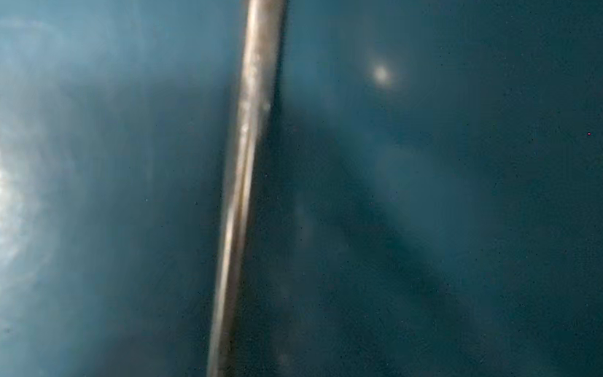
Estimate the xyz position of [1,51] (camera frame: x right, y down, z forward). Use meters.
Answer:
(-0.040, -0.018, 0.058)

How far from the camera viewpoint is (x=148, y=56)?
66 mm

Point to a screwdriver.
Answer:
(240, 183)

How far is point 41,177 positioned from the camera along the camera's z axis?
2.63 inches

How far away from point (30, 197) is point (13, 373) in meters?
0.03

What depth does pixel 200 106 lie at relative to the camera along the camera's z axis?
0.07m

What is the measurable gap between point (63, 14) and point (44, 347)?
0.173ft

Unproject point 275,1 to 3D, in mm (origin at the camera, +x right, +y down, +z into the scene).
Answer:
(-4, -23, 68)

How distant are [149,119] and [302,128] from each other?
0.074 ft

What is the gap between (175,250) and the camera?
0.08 m

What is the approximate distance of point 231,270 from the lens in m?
0.08

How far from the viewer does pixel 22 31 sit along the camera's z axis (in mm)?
59

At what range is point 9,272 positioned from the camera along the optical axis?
0.07 m

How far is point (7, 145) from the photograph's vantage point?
6.3cm
